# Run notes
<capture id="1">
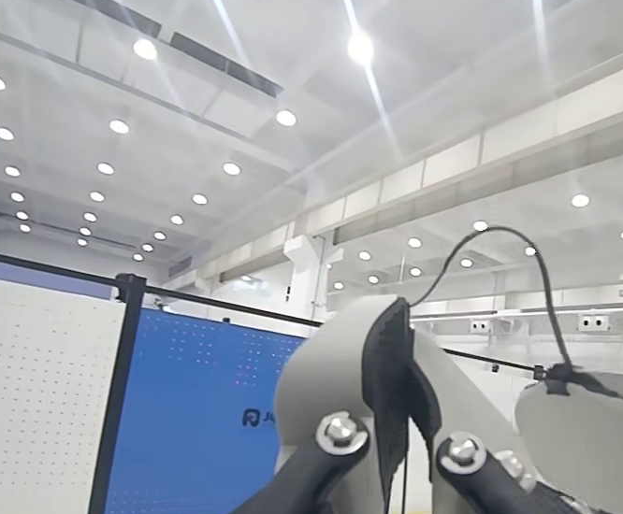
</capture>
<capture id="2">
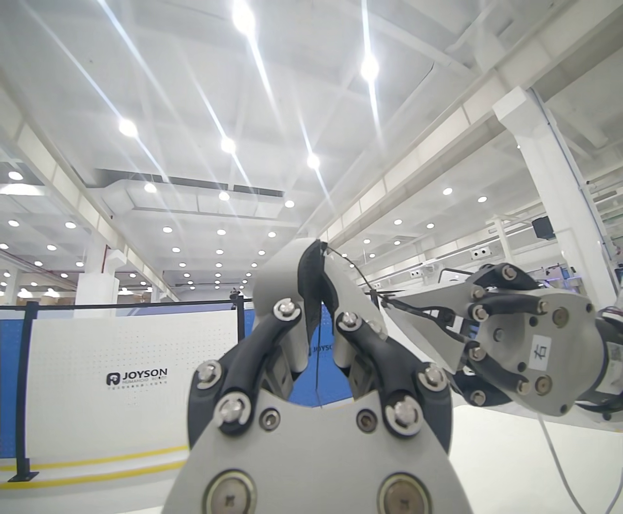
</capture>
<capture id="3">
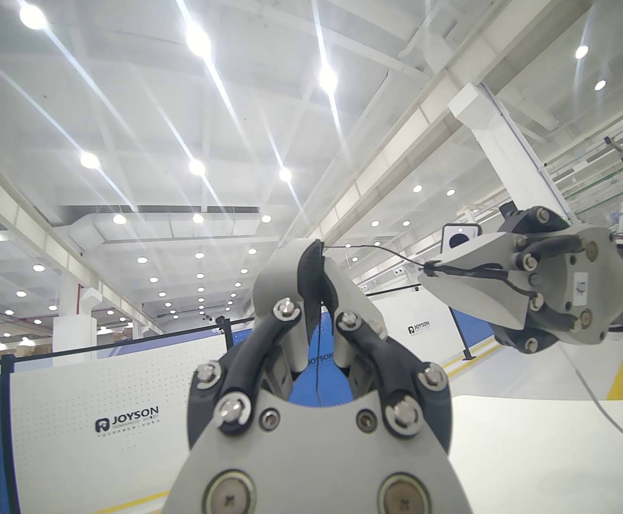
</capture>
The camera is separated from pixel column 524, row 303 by 5.5 inches.
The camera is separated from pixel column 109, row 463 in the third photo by 43.8 inches.
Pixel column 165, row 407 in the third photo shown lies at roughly 49.9 inches from the camera.
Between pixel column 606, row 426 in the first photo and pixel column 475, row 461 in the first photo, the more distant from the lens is pixel column 606, row 426 in the first photo.
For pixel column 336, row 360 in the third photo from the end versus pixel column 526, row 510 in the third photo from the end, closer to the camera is pixel column 526, row 510 in the third photo from the end.
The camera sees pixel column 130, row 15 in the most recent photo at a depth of 79.4 inches.
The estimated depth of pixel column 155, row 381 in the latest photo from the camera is 51.0 inches.
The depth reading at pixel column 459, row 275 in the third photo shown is 5.9 inches.
